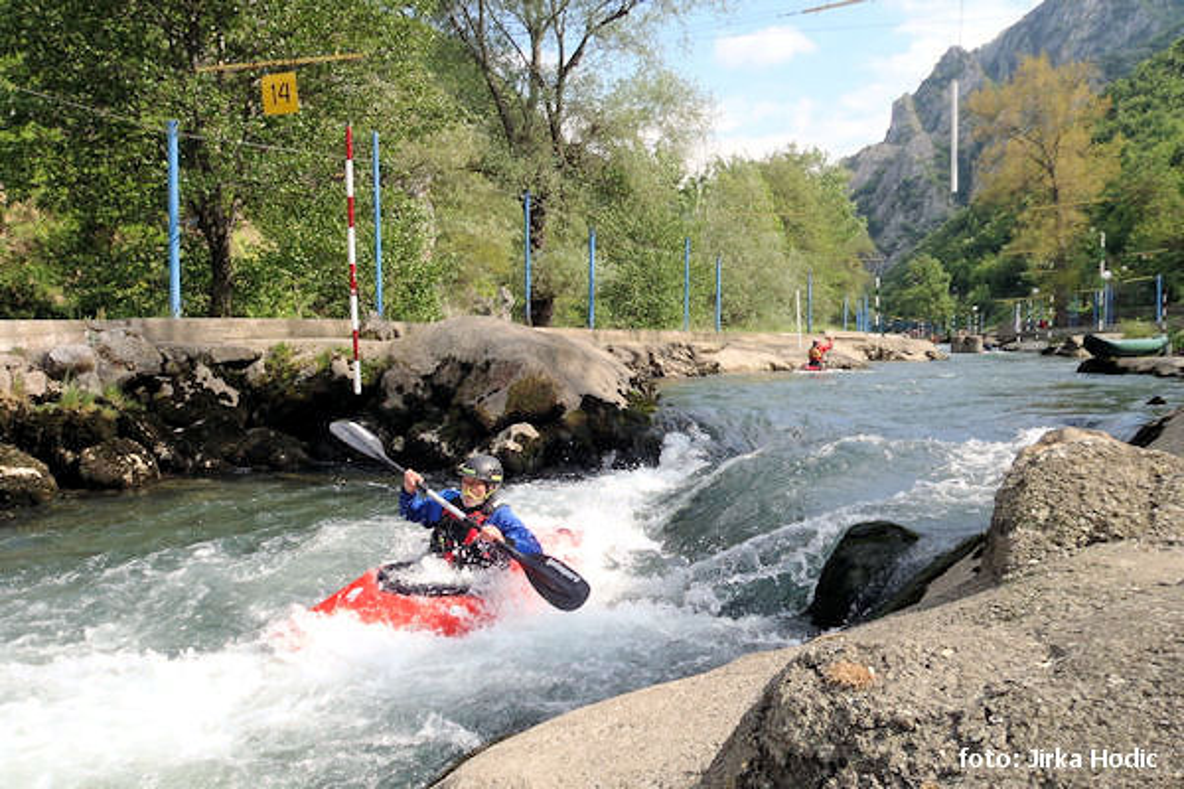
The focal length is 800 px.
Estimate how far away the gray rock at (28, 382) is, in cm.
744.5
